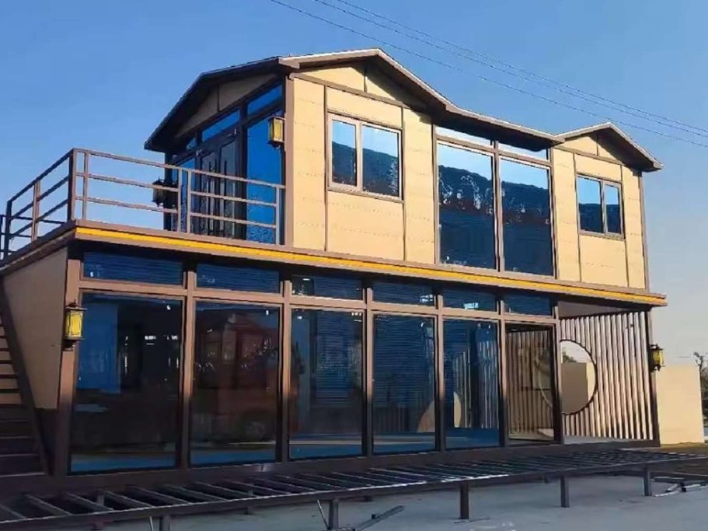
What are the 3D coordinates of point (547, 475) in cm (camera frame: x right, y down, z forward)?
(225, 244, 911)

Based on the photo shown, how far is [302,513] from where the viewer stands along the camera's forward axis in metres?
8.77

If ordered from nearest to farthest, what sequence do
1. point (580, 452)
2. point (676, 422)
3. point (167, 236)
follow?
point (167, 236) → point (580, 452) → point (676, 422)

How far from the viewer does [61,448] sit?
7504 millimetres

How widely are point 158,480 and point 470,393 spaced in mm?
4541

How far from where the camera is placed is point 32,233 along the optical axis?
9124 millimetres

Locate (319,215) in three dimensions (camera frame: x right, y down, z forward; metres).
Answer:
(-0.41, -0.60, 9.51)

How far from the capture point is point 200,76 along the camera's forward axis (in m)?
10.8

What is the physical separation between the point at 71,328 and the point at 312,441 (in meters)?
3.11

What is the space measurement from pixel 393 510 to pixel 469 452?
3.15 meters

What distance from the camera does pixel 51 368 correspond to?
7.87 metres

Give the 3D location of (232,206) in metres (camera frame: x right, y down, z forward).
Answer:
(-1.62, -0.79, 10.55)

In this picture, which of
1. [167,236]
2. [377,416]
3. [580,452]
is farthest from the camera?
[580,452]

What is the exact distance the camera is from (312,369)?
30.5 feet

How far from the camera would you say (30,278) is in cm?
882

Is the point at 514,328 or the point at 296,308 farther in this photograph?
the point at 514,328

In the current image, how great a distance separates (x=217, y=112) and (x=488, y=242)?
4.23m

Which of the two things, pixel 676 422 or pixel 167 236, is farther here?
pixel 676 422

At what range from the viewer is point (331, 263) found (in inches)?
367

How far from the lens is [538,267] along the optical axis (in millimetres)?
11769

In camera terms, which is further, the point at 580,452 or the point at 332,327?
the point at 580,452

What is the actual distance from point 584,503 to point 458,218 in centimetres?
407

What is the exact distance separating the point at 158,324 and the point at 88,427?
1242 mm
